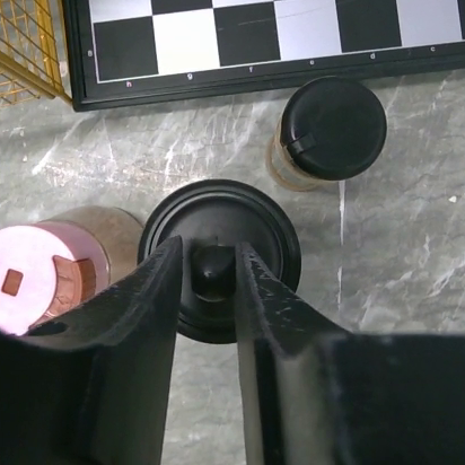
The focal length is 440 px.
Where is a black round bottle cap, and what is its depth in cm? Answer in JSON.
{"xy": [333, 131], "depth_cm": 17.0}
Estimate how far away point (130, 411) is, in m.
0.079
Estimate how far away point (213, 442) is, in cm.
27.0
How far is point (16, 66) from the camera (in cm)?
18.4
